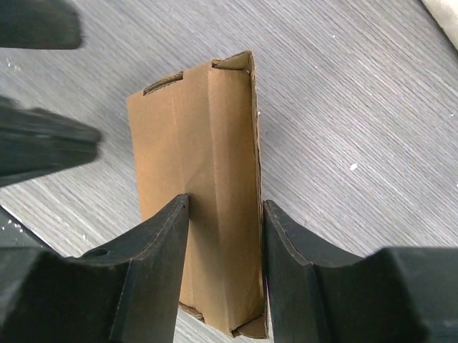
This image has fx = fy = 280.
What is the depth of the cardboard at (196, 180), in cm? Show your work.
Physical span ≈ 12.8 cm
Edge pixels: (190, 69), (204, 320)
Span in the image = √((204 − 190)² + (320 − 69)²) = 251 px
Distance from the camera = focal length × physical span ÷ span in the image = 280 × 12.8 ÷ 251 = 14.3 cm
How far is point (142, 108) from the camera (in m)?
0.165
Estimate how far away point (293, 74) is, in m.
0.201
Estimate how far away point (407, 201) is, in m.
0.208
